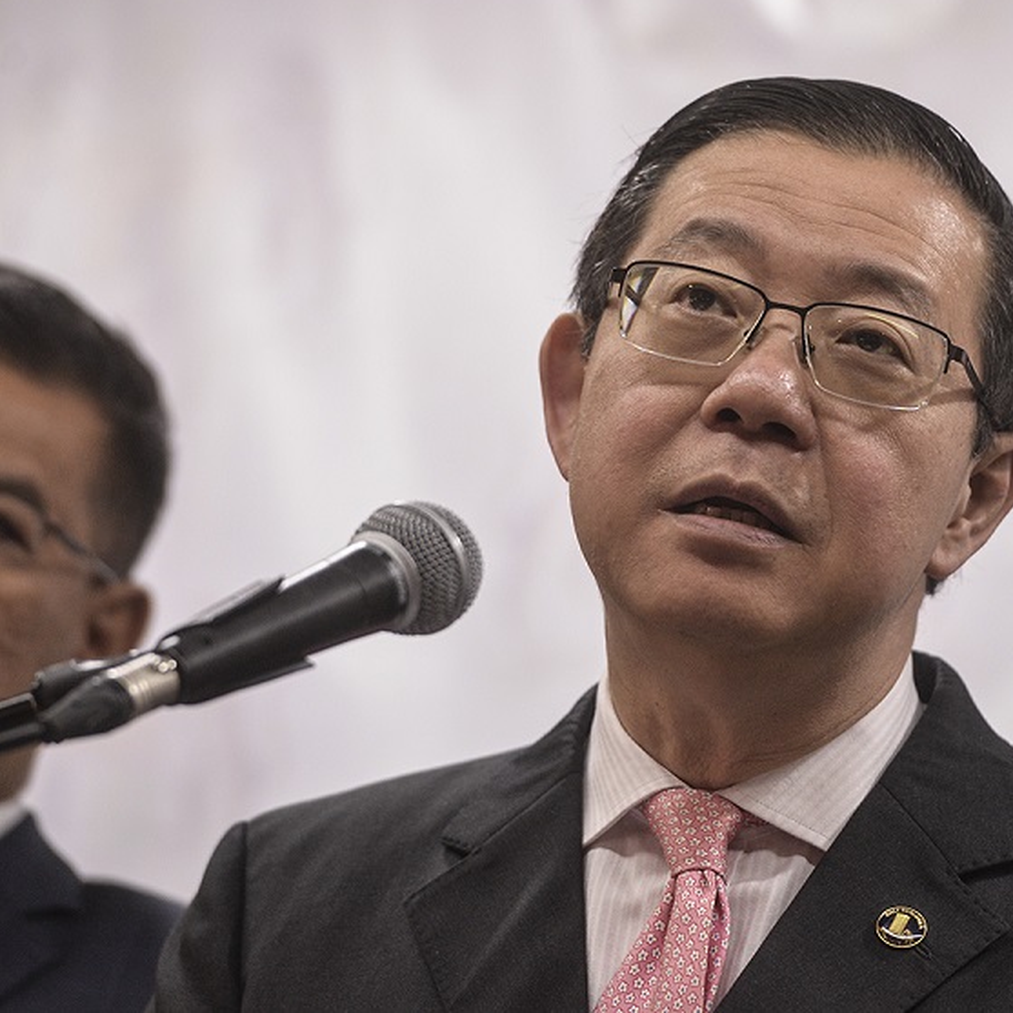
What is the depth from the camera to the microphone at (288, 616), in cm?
204.0
